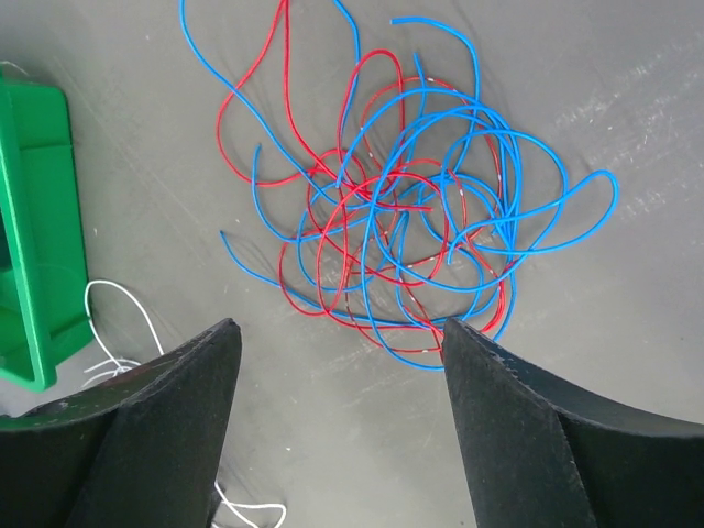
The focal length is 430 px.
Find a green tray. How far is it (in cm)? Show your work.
Location: (45, 329)
Opposite edges: (46, 86), (46, 387)
Apparent size = 387 - 86 = 301 px
Actual size ≈ 22.8 cm
Distance from the camera = focal length * actual size / apparent size = 430 * 22.8 / 301 = 32.6 cm
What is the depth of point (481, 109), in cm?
21.0
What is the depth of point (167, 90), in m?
0.280
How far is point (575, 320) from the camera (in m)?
0.243
